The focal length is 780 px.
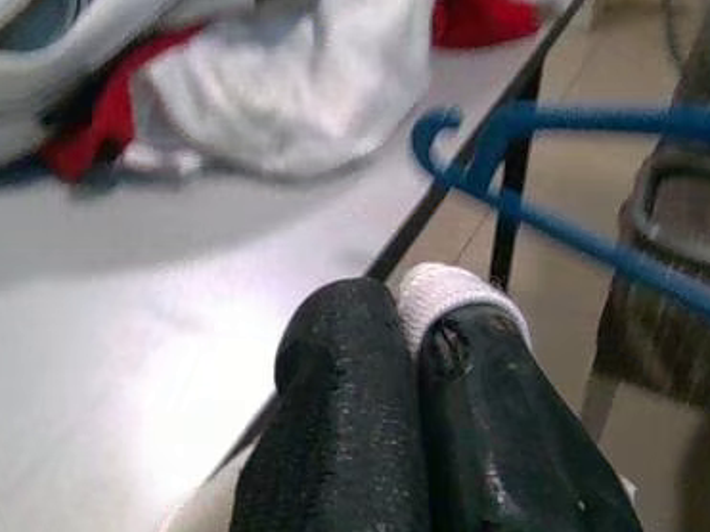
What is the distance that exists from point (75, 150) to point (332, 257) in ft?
0.37

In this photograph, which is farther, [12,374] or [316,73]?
[316,73]

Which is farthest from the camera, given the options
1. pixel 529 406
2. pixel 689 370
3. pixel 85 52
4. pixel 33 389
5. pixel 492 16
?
pixel 689 370

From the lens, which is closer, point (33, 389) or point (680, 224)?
point (33, 389)

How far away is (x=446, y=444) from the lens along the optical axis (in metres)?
0.07

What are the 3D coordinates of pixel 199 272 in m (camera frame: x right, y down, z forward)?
(-0.054, 0.003, 0.269)

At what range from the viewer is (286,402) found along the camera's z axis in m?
0.07

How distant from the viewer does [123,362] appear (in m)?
0.23

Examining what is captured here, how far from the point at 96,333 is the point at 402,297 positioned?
17.4 centimetres

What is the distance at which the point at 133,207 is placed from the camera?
0.984 ft

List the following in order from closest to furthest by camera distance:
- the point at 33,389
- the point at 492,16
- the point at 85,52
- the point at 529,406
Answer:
1. the point at 529,406
2. the point at 33,389
3. the point at 85,52
4. the point at 492,16

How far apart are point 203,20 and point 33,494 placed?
0.666 ft

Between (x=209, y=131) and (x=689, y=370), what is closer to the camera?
(x=209, y=131)

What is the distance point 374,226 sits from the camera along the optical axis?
29.5 centimetres

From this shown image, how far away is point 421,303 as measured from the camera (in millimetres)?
88

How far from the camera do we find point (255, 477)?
0.07 metres

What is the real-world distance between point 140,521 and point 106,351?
0.215ft

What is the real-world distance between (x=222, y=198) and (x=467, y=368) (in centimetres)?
24.5

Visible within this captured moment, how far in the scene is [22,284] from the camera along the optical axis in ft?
0.85

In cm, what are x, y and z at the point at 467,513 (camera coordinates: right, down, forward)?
(0.9, 1.9, 6.0)

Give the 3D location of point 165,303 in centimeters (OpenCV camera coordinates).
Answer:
(-6.2, 1.3, 25.5)

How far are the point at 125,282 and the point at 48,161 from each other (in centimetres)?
9.0

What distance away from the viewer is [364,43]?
0.34 meters
